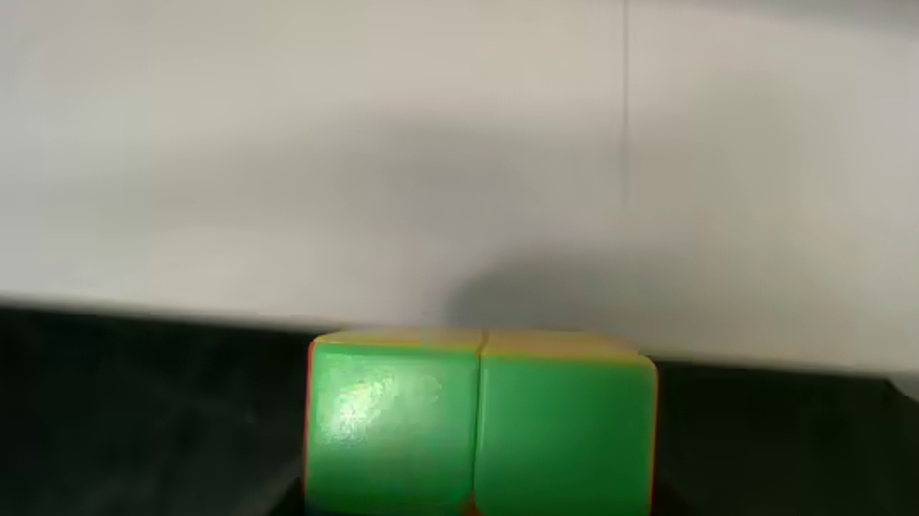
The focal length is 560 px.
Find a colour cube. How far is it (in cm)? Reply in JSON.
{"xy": [481, 430], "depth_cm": 8.4}
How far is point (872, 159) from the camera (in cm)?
22.1
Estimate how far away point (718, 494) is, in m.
0.263
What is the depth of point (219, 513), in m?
0.235
